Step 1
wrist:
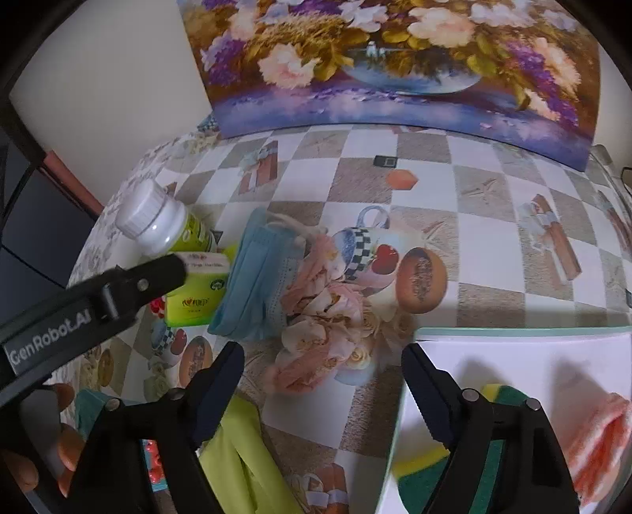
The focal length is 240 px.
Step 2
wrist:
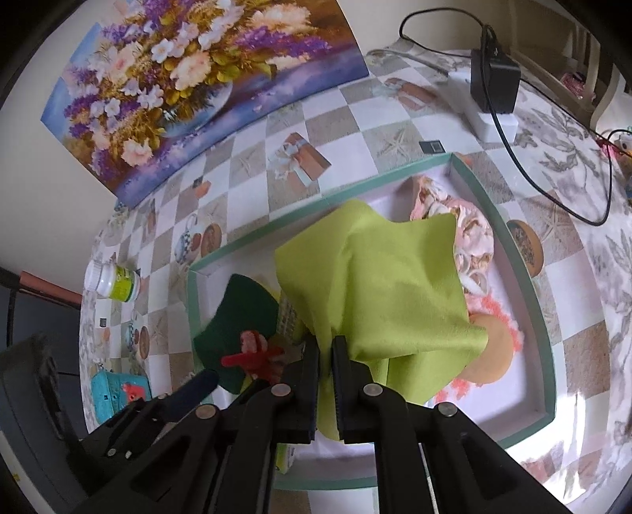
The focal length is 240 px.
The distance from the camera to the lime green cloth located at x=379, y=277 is 12.8 centimetres.
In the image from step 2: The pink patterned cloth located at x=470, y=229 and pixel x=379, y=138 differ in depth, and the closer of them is the pink patterned cloth located at x=470, y=229.
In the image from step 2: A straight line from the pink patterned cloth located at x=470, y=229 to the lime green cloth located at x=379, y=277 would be 9.0 centimetres long.
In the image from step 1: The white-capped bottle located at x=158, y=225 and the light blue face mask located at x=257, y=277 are 10.1 centimetres apart.
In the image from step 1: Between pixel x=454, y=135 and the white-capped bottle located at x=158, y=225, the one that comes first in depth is the white-capped bottle located at x=158, y=225.
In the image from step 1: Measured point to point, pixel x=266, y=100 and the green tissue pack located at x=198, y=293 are 29.5 centimetres apart.
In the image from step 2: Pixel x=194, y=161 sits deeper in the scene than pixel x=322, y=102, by 8.8 centimetres.
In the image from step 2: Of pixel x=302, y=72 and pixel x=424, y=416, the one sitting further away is pixel x=302, y=72.
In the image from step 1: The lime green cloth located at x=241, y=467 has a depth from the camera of 13.0 centimetres.
